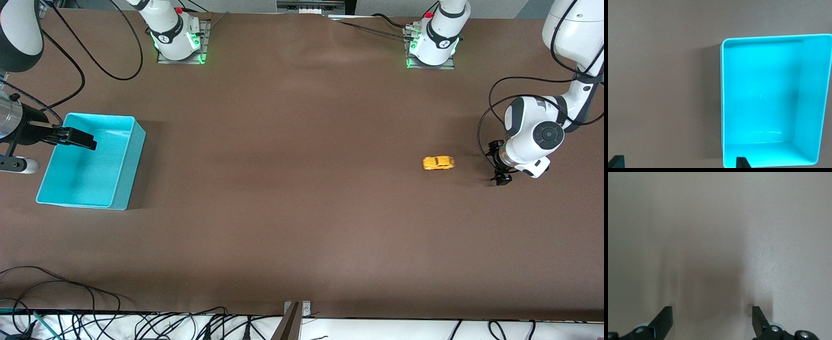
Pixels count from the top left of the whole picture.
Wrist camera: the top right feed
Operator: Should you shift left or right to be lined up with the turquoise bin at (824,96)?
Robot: With respect to the fingers, the turquoise bin at (824,96) is located on the right.
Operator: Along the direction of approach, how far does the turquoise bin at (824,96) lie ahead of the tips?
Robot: Projected onto the approach axis, the distance from the fingertips to the turquoise bin at (824,96) comes to 26.9 centimetres.
